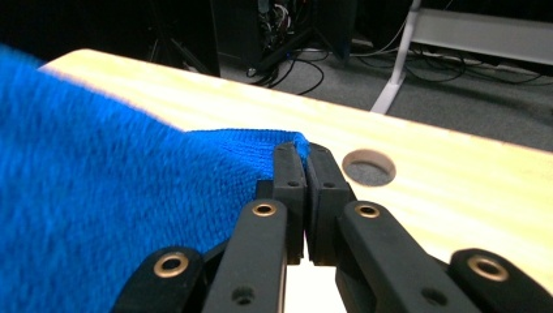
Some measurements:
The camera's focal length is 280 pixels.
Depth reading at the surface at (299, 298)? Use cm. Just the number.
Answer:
19.2
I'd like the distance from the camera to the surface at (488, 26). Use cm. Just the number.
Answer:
114.8
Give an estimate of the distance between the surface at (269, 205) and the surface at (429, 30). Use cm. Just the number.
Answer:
149.0
